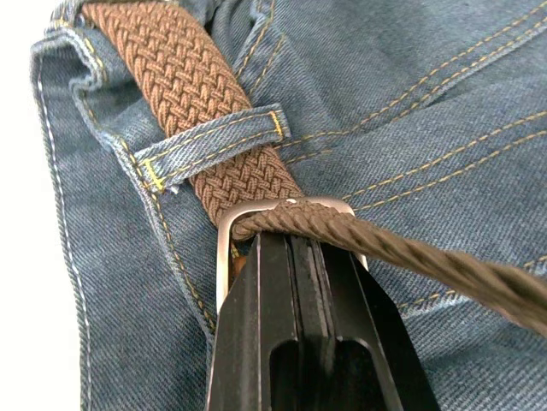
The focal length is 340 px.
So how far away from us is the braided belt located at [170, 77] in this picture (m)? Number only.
0.109
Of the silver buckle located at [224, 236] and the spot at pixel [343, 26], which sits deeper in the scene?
spot at pixel [343, 26]
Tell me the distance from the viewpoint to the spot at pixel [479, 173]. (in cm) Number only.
10.1
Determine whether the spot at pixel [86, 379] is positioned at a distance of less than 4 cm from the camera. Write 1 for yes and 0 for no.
0
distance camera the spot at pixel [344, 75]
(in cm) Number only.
13.3
